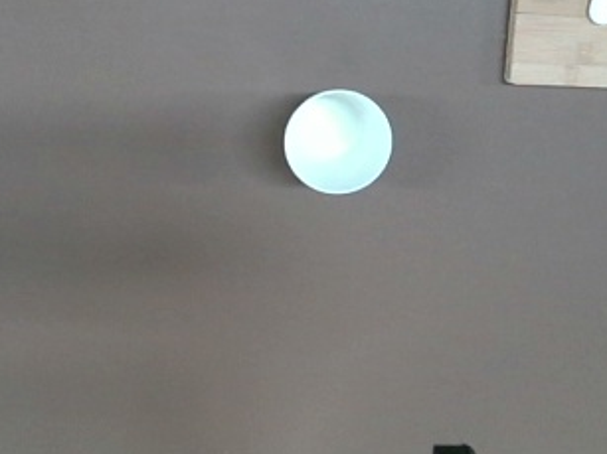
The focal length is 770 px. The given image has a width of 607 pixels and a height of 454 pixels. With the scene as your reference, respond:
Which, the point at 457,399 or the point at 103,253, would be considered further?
the point at 457,399

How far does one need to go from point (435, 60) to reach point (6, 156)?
36.1 cm

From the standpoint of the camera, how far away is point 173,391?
0.687 meters

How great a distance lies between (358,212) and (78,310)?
0.258 metres

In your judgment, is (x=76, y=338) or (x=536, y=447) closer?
(x=76, y=338)

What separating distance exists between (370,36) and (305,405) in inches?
12.92

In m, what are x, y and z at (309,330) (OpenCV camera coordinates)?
(0.004, 0.090, 0.675)

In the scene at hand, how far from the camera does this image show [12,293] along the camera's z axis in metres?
0.656

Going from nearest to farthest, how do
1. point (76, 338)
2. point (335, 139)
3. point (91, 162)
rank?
point (335, 139) → point (91, 162) → point (76, 338)

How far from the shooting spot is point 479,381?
0.694 meters

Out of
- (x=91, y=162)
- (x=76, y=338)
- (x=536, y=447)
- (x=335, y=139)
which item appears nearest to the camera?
(x=335, y=139)

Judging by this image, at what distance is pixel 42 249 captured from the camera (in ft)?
2.118

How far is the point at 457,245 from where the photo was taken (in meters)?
0.658

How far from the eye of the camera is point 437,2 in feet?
1.973

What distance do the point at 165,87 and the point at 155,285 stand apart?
0.560ft

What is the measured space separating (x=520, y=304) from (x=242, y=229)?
24.9cm

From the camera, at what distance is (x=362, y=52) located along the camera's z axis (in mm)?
610

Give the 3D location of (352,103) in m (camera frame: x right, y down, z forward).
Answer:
(0.036, -0.092, 0.569)

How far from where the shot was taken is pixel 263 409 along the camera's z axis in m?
0.695

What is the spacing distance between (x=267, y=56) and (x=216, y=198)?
0.412ft

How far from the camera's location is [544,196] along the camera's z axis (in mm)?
649

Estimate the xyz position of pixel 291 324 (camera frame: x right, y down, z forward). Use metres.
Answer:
(-0.011, 0.084, 0.673)
